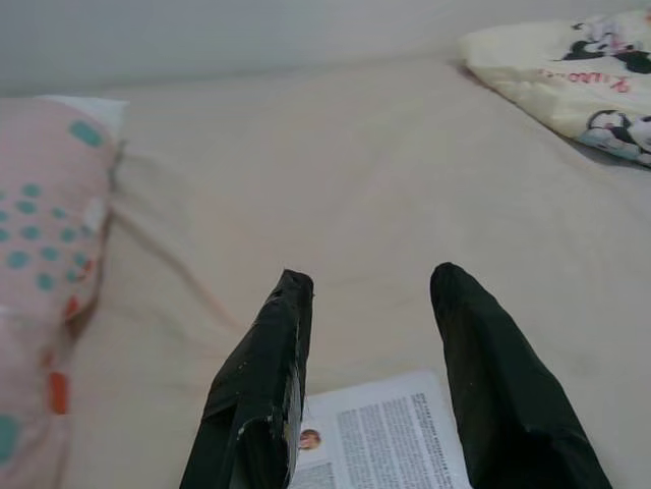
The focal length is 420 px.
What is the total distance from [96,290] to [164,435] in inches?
7.20

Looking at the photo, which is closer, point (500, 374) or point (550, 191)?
point (500, 374)

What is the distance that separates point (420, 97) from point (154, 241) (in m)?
0.547

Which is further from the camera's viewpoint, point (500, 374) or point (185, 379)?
point (185, 379)

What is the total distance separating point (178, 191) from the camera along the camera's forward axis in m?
0.544

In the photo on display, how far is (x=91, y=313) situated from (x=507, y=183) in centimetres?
53.3

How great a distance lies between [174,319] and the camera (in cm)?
40.8

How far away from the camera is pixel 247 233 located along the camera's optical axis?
1.614 ft

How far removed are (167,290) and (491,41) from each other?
0.781 meters

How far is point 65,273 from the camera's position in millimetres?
346

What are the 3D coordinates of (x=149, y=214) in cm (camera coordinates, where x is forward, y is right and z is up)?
(51.0, -22.2, 3.8)

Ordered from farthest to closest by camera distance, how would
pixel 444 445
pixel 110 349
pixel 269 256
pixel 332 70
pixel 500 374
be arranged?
pixel 332 70
pixel 269 256
pixel 110 349
pixel 444 445
pixel 500 374

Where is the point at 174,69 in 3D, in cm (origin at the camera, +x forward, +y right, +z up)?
(82.2, -30.8, 34.8)

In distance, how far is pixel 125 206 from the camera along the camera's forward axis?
0.520 metres

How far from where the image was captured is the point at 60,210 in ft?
1.226

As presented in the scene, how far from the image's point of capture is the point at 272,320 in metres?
0.079

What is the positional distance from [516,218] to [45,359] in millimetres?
513

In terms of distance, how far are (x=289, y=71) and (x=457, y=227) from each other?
52.3 centimetres

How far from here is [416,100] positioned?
0.765 meters

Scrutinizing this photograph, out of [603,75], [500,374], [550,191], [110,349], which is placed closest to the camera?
[500,374]

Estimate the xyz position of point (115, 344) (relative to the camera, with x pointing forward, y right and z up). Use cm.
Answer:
(38.8, -20.1, -9.3)

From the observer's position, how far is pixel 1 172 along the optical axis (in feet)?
1.161

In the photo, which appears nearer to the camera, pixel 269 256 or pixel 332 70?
pixel 269 256
